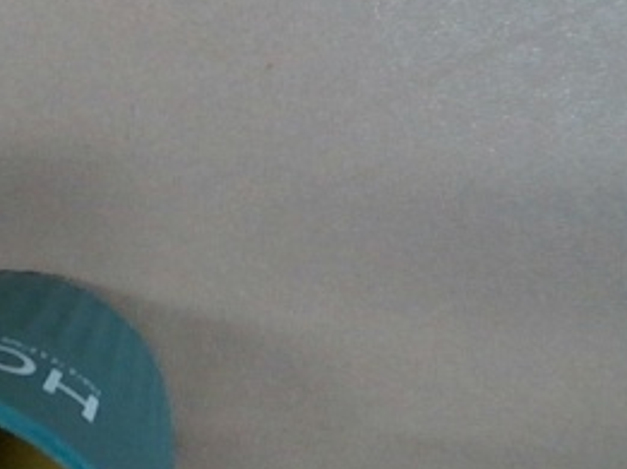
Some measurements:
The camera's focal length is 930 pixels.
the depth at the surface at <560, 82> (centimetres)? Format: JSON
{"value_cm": 22.1}
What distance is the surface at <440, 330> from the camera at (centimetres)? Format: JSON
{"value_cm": 22.5}
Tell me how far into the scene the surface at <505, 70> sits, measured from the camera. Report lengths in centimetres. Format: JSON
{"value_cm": 21.9}
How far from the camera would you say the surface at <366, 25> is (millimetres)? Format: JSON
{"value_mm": 212}
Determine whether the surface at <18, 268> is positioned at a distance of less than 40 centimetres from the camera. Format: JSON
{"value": true}
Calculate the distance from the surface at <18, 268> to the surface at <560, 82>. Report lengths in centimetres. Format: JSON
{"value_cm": 13.1}
